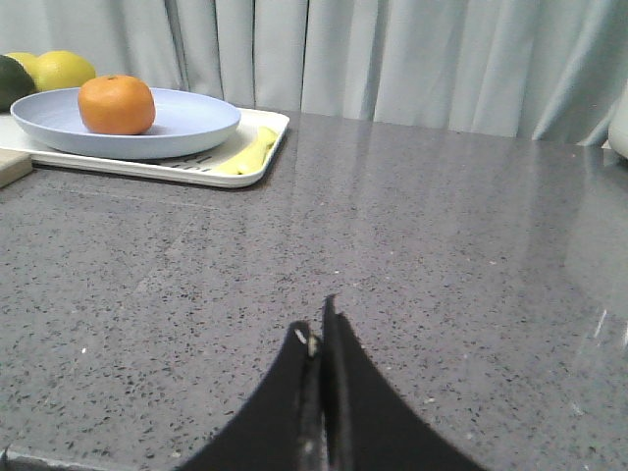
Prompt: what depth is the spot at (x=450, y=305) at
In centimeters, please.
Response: Roughly 30 centimeters

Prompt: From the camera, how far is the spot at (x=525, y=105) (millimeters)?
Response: Roughly 713 millimeters

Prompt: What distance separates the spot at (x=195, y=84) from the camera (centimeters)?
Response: Roughly 76 centimeters

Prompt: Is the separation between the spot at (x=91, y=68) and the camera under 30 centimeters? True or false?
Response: False

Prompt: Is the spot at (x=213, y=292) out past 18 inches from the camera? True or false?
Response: False

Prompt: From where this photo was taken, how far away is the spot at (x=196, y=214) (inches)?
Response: Roughly 15 inches

